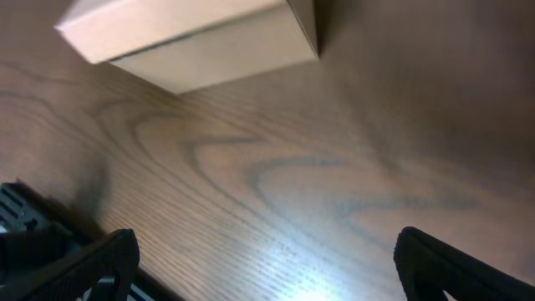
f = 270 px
- fingers-to-box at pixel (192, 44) vertical offset, gripper frame: up by 2 inches
- the box left or right of hand: left
- end effector advance needed to reach the box: 7 inches
